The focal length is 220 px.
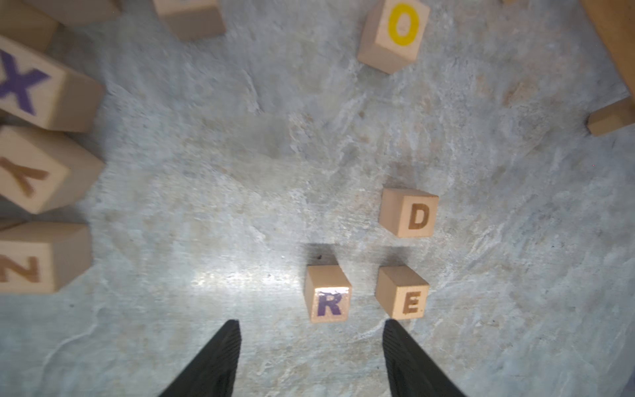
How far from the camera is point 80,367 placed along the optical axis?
167 mm

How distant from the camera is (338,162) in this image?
6.82 inches

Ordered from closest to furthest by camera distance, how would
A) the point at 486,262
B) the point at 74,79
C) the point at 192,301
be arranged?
the point at 74,79 → the point at 192,301 → the point at 486,262

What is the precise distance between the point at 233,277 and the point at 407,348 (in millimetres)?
139

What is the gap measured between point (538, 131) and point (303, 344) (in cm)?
28.5

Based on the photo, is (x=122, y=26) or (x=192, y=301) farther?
(x=192, y=301)

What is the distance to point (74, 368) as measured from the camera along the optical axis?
0.166m

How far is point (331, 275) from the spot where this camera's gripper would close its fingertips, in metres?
0.081

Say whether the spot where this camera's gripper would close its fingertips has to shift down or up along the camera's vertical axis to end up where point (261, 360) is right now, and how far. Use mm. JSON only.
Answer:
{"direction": "down", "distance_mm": 82}

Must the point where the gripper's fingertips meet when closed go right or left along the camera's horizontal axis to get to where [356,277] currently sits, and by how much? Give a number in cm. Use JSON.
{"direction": "right", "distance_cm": 3.9}

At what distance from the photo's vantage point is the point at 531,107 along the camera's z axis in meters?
0.198

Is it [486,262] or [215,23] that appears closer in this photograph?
[215,23]

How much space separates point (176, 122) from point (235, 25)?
0.225ft

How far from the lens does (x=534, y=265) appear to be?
24.5 centimetres

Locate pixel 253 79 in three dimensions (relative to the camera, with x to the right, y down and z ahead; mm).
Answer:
(-40, -77, 148)

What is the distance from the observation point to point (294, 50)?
0.149 metres

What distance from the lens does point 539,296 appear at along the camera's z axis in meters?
0.258

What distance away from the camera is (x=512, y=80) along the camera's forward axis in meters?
0.188

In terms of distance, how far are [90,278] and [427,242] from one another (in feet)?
0.882

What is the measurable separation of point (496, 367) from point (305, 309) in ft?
0.863

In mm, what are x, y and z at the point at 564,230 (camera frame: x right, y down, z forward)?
(274, 28, 242)

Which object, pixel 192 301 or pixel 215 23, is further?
pixel 192 301

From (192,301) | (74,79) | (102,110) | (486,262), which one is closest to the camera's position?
(74,79)

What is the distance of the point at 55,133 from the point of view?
0.412 ft

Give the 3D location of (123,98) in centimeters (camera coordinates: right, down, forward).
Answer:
(-11.6, -6.0, 13.6)

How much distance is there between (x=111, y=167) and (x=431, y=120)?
233 millimetres

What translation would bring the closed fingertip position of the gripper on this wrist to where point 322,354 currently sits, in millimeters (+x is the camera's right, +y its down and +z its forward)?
(10, 85, 117)
